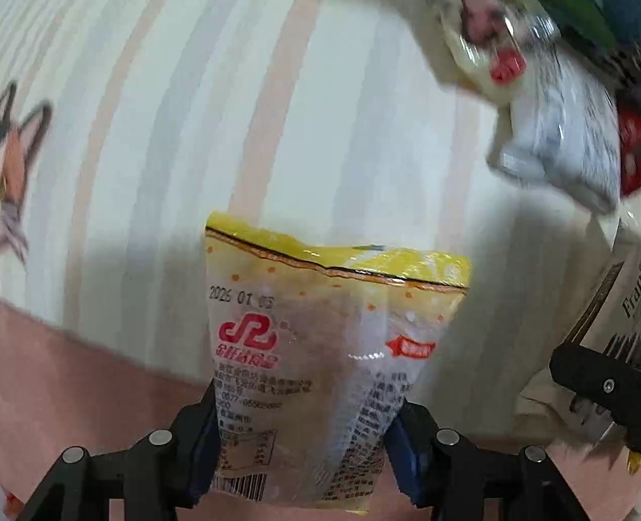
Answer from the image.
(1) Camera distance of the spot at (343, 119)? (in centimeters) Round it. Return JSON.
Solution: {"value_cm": 11}
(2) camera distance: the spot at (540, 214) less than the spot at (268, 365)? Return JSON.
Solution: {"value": false}
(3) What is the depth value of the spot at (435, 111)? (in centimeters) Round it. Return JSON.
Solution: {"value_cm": 11}
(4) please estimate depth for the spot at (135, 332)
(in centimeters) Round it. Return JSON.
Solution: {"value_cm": 11}
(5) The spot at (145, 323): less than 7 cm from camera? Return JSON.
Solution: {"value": false}
